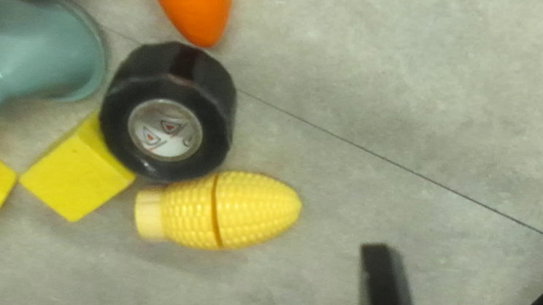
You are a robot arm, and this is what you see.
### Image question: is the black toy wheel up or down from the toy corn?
up

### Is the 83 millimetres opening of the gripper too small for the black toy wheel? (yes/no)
No.

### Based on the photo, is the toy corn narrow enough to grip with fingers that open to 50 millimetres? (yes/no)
Yes.

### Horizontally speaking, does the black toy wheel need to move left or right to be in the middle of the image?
right

